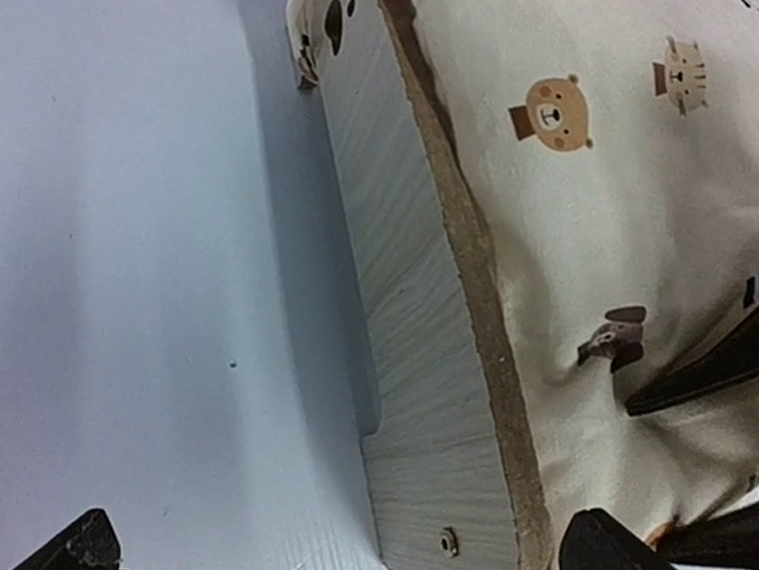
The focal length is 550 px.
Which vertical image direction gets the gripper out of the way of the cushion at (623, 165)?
Down.
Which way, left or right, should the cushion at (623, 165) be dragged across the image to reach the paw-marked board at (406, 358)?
Left.
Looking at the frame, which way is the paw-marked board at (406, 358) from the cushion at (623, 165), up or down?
Down.
